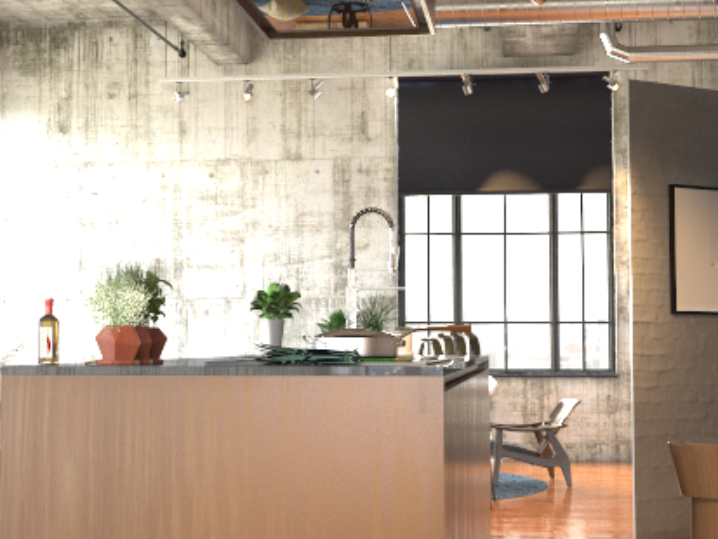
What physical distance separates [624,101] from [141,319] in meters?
13.6

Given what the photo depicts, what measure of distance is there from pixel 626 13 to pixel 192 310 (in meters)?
6.92

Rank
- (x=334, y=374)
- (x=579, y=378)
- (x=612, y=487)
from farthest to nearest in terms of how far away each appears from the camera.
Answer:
(x=579, y=378) → (x=612, y=487) → (x=334, y=374)

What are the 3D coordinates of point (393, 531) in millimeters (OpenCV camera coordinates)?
(92, 704, 4170)

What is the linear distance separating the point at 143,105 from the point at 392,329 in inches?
159

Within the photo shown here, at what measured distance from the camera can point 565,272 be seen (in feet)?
58.9

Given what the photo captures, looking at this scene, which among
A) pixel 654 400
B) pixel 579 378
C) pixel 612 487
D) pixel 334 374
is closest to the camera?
pixel 334 374

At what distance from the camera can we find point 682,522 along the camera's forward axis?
10677 mm

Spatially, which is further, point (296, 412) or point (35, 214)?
point (35, 214)

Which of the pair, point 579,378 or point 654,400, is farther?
point 579,378

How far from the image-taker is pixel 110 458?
427 centimetres

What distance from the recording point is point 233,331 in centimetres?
1825

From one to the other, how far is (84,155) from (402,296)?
4.22m

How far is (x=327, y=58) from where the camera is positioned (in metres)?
18.3

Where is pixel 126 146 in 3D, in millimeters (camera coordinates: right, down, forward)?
(-2819, -1483, 18509)

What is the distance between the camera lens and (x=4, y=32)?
1875cm

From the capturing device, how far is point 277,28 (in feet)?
19.3

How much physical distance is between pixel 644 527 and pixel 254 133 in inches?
359

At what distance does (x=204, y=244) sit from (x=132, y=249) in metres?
0.88

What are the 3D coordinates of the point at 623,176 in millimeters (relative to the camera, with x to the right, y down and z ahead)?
(3029, -1072, 17822)

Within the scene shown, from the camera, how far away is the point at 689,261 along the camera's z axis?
10791 millimetres

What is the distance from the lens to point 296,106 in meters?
18.3

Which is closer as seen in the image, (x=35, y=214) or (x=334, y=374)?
(x=334, y=374)
